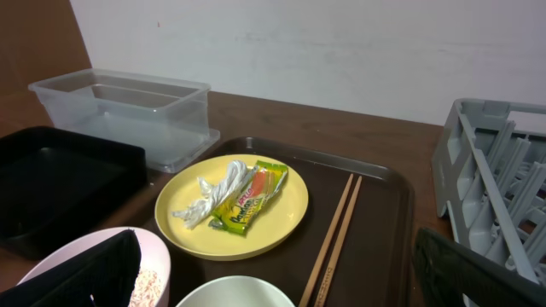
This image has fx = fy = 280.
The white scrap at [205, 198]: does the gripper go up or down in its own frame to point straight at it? down
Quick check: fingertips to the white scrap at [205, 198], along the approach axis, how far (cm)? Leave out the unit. 23.1
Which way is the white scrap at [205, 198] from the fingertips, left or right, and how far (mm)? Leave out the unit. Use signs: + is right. -87
